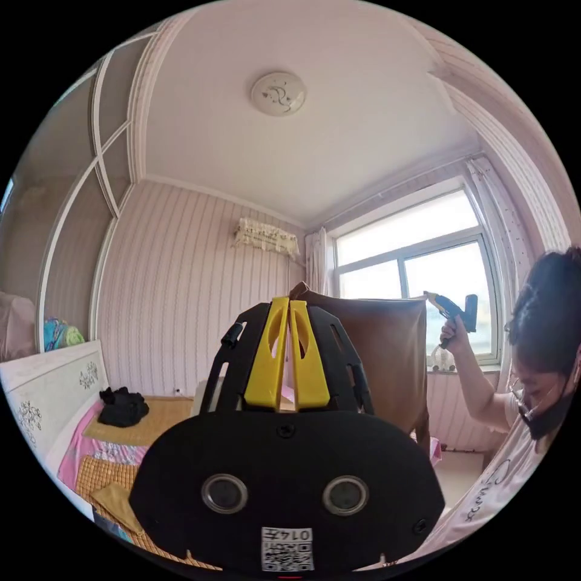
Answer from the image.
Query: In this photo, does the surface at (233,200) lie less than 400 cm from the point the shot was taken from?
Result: Yes.
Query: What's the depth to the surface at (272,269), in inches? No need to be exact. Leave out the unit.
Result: 109
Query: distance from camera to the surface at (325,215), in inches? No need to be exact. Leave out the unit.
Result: 120
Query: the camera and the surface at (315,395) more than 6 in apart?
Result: No.
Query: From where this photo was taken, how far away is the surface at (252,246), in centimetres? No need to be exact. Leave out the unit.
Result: 258
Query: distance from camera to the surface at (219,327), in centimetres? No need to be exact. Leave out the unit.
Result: 214
